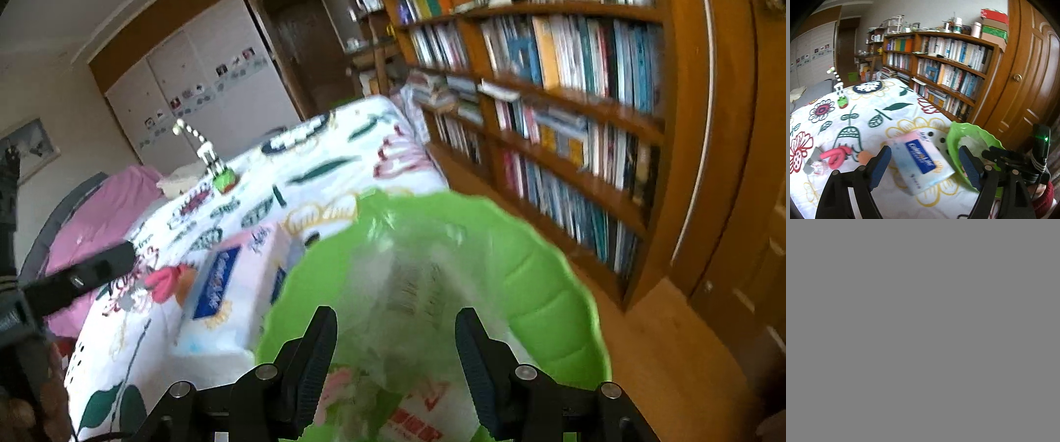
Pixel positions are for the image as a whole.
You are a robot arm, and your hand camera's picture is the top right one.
depth at the flowered bedspread at (x=884, y=117) (centimeters)	30.8
viewer distance to the soft tissue pack at (x=923, y=160) (centimeters)	17.8
camera depth of the green bowl at (x=967, y=125) (centimeters)	28.9
the surface at (x=862, y=167) observed depth (centimeters)	7.0
sensor-to-full wooden bookshelf at (x=950, y=67) distance (centimeters)	84.6
the surface at (x=1011, y=145) behind the surface at (x=877, y=117) (depth) (centimeters)	50.3
the surface at (x=866, y=152) or the surface at (x=876, y=56) in front	surface at (x=866, y=152)
